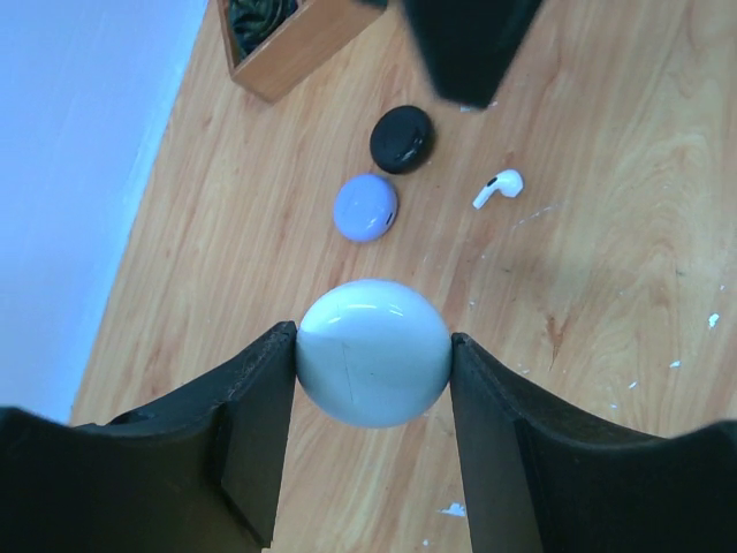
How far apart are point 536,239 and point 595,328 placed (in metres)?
0.060

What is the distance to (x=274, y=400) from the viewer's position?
0.373 feet

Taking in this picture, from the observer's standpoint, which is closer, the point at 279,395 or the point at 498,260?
the point at 279,395

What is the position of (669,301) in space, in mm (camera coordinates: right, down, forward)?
(143, 10, 217)

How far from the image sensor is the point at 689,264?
0.216m

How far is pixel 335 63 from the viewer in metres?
0.390

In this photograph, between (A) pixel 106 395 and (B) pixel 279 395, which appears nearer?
(B) pixel 279 395

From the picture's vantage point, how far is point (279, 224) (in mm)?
390

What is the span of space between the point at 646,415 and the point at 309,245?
0.836ft

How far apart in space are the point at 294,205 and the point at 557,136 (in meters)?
0.215

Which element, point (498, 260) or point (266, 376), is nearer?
point (266, 376)

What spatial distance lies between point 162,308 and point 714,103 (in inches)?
18.79

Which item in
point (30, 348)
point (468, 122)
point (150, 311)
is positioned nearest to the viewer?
point (468, 122)

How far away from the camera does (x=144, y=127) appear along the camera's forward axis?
55.7 cm

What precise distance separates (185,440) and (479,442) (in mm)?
68

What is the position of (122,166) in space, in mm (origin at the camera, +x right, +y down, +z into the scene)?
(-311, -140, 548)

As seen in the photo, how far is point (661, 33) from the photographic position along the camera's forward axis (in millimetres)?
243

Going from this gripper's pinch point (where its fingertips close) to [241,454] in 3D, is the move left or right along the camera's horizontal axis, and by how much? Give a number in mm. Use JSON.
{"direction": "left", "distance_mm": 26}

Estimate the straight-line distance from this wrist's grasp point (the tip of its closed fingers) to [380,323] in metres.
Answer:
0.025

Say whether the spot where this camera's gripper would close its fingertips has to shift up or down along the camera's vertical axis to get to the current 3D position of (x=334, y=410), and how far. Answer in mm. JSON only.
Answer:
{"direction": "down", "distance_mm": 21}

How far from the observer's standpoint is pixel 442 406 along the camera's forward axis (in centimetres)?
27.3

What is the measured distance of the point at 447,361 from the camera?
133mm

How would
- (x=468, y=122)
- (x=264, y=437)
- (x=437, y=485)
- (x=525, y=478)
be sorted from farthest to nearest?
(x=468, y=122) > (x=437, y=485) > (x=264, y=437) > (x=525, y=478)

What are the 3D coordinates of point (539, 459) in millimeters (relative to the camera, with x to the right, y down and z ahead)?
(24, 26, 66)

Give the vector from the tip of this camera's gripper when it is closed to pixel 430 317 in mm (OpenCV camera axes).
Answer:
(16, -8, -19)

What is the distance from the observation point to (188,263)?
0.457 meters

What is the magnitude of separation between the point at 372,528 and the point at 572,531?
25.6 centimetres
